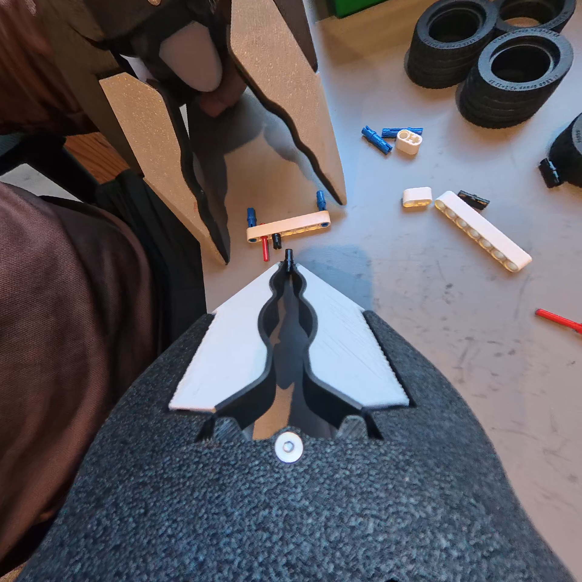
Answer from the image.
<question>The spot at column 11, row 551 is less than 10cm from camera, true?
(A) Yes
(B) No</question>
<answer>(B)</answer>
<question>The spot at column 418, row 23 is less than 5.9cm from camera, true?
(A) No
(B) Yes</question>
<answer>(A)</answer>
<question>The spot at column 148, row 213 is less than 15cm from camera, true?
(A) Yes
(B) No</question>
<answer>(B)</answer>
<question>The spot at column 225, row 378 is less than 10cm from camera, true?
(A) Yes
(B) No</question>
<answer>(A)</answer>
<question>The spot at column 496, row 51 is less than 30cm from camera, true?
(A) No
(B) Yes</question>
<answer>(B)</answer>
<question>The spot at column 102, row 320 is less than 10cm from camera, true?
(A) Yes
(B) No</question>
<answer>(B)</answer>
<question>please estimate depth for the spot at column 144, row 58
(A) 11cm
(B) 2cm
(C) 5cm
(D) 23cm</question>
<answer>(A)</answer>
